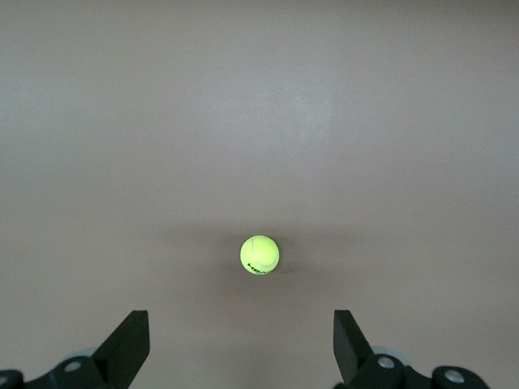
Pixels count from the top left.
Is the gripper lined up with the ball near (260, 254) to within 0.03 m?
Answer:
nope
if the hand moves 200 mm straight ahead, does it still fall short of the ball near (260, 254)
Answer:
yep
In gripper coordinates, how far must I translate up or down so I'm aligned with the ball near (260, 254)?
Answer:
0.058 m down
